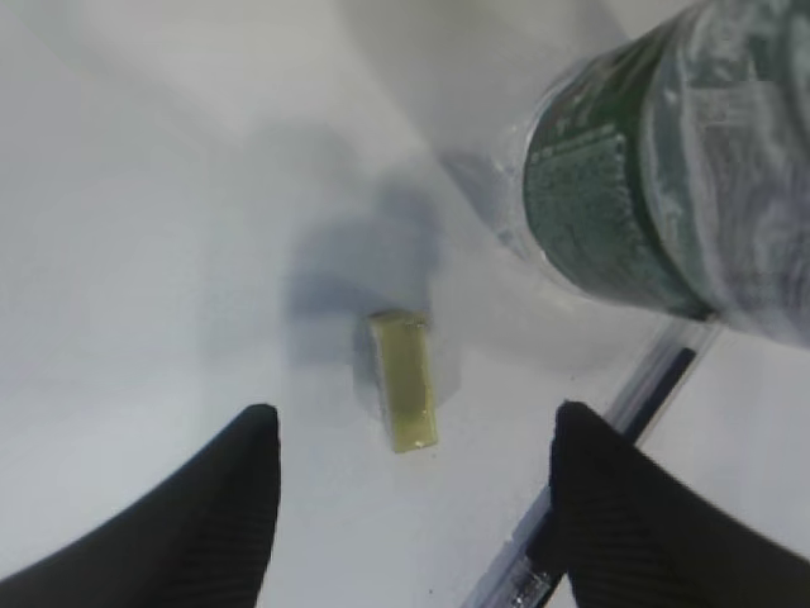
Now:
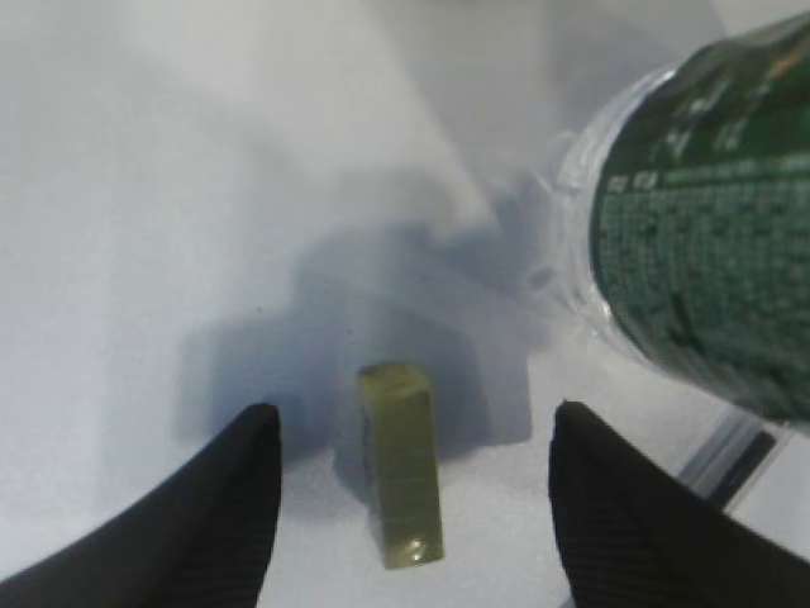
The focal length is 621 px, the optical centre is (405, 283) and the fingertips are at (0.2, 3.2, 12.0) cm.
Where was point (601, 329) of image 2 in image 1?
[547, 273]
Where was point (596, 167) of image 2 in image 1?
[525, 149]
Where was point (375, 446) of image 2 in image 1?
[382, 367]
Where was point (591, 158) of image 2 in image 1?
[523, 143]
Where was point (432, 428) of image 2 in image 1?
[423, 348]
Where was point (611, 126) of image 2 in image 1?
[534, 118]
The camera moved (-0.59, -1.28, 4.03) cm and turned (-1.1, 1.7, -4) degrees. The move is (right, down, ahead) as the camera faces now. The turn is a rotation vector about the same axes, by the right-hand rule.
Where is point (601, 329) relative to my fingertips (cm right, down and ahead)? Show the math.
Match in image 1: (547, 273)
Lens distortion: small
Without the rotation = (547, 273) rotated by (1.1, -1.7, 4) degrees = (529, 270)
Shift in x = 529 - 601 = -72 px
Pixels from centre = 529 - 405 = 124 px
Depth = (focal length * move right - pixels from centre * move ahead) / shift = (621 * (-0.59) - 124 * 4.03) / (-72) = (-366.39 - 499.72) / (-72) = -866.11 / (-72) = 12.0 cm
Right of the camera = (x - centre x) * depth / focal length = (601 - 405) * 12.0 / 621 = 3.8 cm
Down from the camera = (y - centre y) * depth / focal length = (329 - 283) * 12.0 / 621 = 0.9 cm
From the fingertips = (right, down, depth) - fingertips = (3.8, 0.9, 12.0) - (0.2, 3.2, 12.0) = (3.6, -2.3, 0.0) cm
If I closed now, would that point be between the fingertips? no
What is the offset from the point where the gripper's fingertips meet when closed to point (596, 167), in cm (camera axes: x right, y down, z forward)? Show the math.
Match in image 1: (525, 149)
Lens distortion: small
Without the rotation = (525, 149) rotated by (1.1, -1.7, 4) degrees = (516, 145)
Shift in x = 516 - 596 = -80 px
Pixels from centre = 516 - 405 = 111 px
Depth = (focal length * move right - pixels from centre * move ahead) / shift = (621 * (-0.59) - 111 * 4.03) / (-80) = (-366.39 - 447.33) / (-80) = -813.72 / (-80) = 10.2 cm
Right of the camera = (x - centre x) * depth / focal length = (596 - 405) * 10.2 / 621 = 3.1 cm
Down from the camera = (y - centre y) * depth / focal length = (167 - 283) * 10.2 / 621 = -1.9 cm
From the fingertips = (right, down, depth) - fingertips = (3.1, -1.9, 10.2) - (0.2, 3.2, 12.0) = (2.9, -5.1, -1.8) cm
If I closed now, would that point be between the fingertips? no
